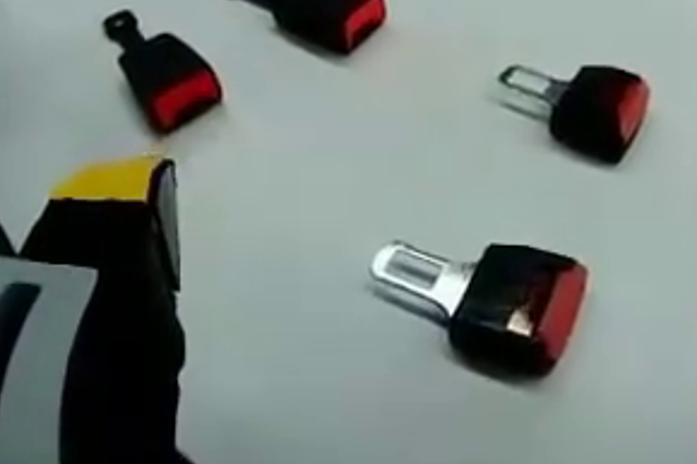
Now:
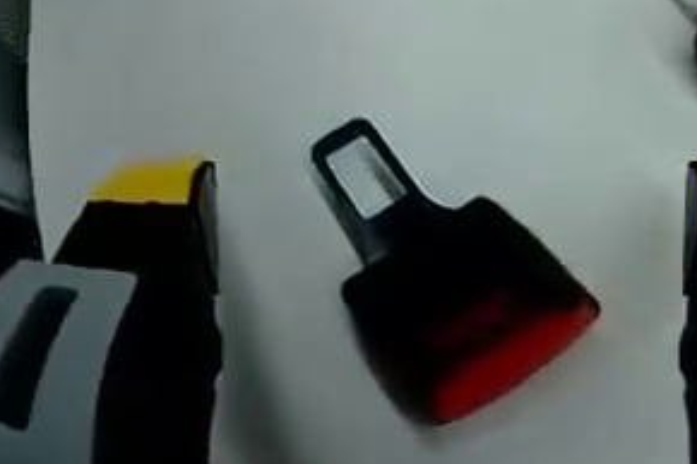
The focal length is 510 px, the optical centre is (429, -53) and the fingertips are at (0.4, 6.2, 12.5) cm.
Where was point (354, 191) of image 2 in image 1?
[411, 282]
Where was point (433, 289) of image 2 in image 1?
[501, 296]
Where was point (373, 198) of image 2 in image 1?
[426, 280]
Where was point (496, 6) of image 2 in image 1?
[418, 153]
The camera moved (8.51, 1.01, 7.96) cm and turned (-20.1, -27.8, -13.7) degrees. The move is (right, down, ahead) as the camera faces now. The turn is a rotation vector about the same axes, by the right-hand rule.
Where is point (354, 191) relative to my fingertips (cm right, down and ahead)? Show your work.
In image 1: (411, 282)
Lens distortion: too large to triangulate
Depth ≈ 13.4 cm
Right of the camera ≈ -2.2 cm
Down from the camera ≈ 7.0 cm
From the fingertips = (right, down, depth) − fingertips = (-2.2, 7.0, 13.4) − (0.4, 6.2, 12.5) = (-2.6, 0.8, 0.9) cm
Between the fingers? maybe
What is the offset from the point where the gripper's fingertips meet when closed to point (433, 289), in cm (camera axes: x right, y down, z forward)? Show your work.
In image 1: (501, 296)
Lens distortion: large, but it mostly cancels out here
Without the rotation = (501, 296) rotated by (20.1, 27.8, 13.7) degrees = (685, 143)
Shift in x = 685 − 433 = 252 px
Pixels from centre = 685 − 429 = 256 px
Depth = (focal length × move right − pixels from centre × move ahead) ÷ shift = (510 × 8.51 − 256 × 7.96) ÷ 252 = (4340.1 − 2037.76) ÷ 252 = 2302.34 ÷ 252 = 9.1 cm
Right of the camera ≈ 0.1 cm
Down from the camera ≈ 7.3 cm
From the fingertips = (right, down, depth) − fingertips = (0.1, 7.3, 9.1) − (0.4, 6.2, 12.5) = (-0.3, 1.1, -3.4) cm
Between the fingers? maybe
